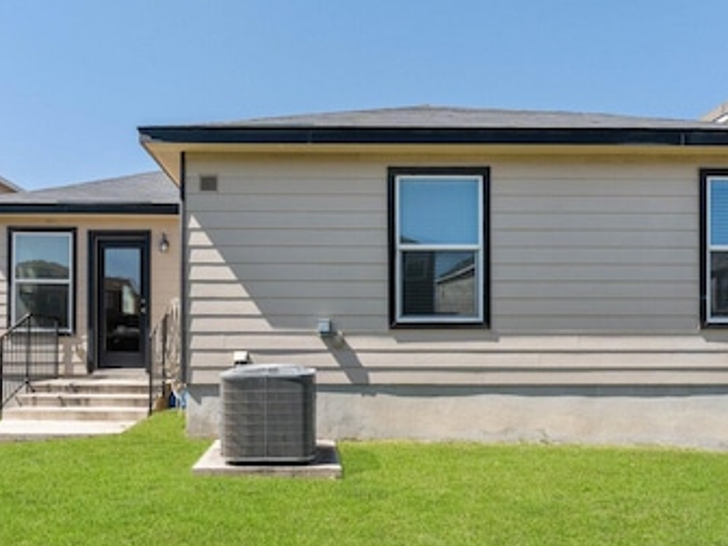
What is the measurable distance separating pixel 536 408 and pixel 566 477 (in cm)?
152

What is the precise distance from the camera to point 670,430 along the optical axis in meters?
6.69

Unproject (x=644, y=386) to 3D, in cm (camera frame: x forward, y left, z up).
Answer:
(673, -284, -118)

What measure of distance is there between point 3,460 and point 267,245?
10.3 ft

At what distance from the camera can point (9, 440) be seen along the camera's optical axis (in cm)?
627

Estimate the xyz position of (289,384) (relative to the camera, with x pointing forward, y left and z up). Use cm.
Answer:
(522, 62, -92)

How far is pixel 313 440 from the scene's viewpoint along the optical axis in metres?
5.26

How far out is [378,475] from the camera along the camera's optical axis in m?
5.12

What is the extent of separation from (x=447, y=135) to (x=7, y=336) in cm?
664

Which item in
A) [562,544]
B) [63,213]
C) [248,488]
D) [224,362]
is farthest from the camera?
[63,213]

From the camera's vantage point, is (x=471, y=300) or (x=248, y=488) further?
(x=471, y=300)

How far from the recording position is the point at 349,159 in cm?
674

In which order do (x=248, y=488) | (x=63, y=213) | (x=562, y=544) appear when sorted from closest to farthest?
(x=562, y=544)
(x=248, y=488)
(x=63, y=213)

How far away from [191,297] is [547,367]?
12.1 ft

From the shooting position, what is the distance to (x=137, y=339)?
9.48m

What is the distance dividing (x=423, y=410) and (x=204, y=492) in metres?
2.76

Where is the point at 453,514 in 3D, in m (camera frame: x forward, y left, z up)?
(4.16, -0.58, -1.58)

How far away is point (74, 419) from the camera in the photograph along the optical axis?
7.36 metres

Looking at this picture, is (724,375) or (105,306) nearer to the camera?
(724,375)

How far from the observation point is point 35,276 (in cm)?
932

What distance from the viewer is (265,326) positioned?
21.5 feet

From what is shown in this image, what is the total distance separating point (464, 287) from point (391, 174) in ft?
4.48

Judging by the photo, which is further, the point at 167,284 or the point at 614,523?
the point at 167,284
